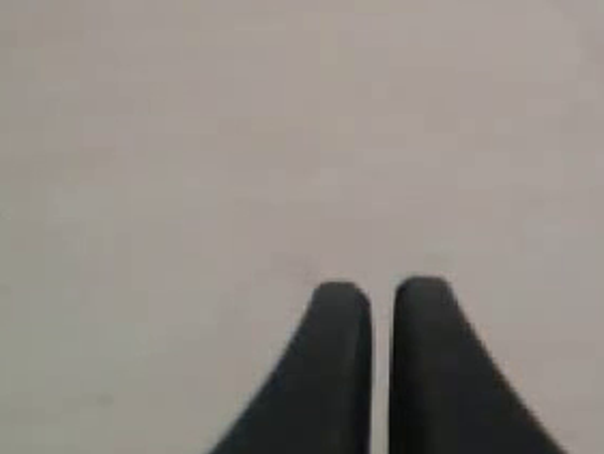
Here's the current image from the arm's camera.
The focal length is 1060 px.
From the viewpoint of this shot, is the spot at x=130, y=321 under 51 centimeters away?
Yep
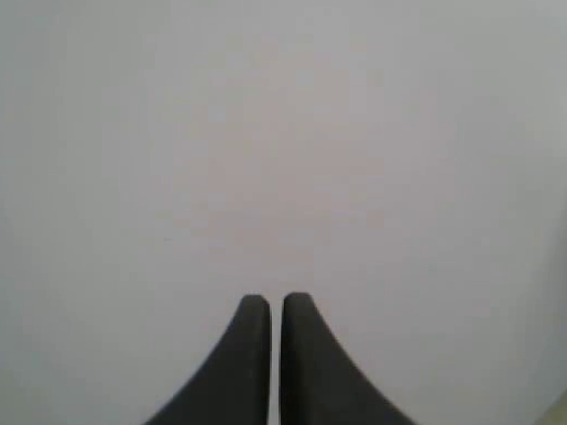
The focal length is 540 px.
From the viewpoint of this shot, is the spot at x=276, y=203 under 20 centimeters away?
Nope
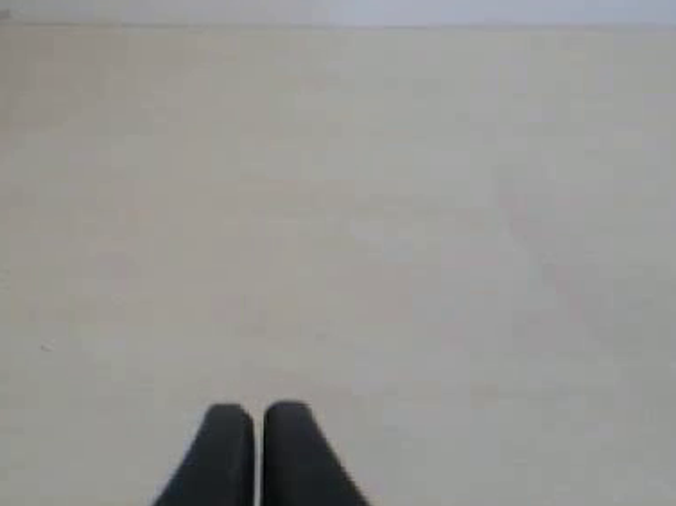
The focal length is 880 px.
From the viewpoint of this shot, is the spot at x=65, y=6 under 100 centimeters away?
Yep
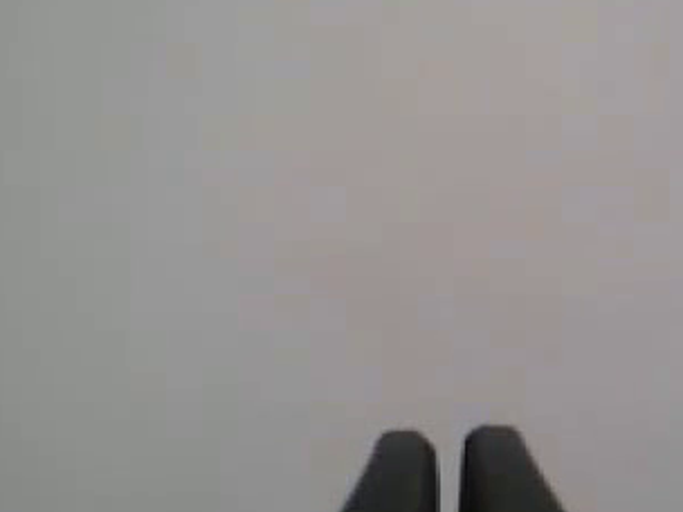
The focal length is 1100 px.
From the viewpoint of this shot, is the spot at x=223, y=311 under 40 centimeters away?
Yep
